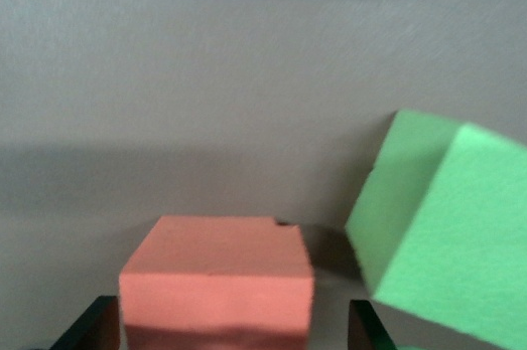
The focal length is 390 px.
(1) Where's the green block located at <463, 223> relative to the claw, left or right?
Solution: The green block located at <463, 223>? right.
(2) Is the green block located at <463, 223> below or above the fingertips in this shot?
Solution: In the shot, the green block located at <463, 223> is above the fingertips.
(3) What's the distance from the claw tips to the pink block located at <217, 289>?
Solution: Around 0.053m to the pink block located at <217, 289>.
